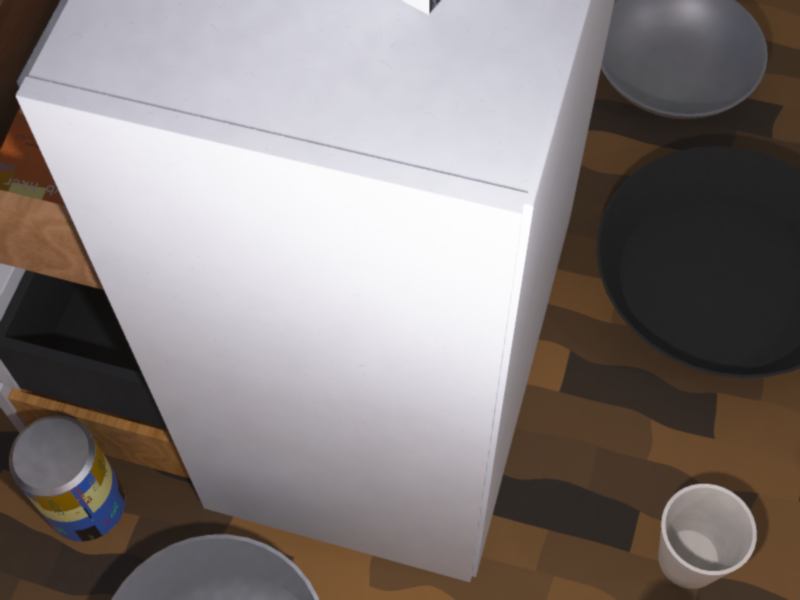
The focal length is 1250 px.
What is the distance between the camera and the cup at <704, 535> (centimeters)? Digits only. 104.4
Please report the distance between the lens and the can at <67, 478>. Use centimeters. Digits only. 95.0
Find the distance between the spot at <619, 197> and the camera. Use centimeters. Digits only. 115.9
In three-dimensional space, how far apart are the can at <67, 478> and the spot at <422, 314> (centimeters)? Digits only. 42.8
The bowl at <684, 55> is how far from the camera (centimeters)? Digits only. 128.3
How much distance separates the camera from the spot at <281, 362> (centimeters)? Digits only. 74.2
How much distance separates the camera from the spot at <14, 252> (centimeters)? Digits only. 76.0
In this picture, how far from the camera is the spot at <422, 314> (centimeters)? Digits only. 63.7
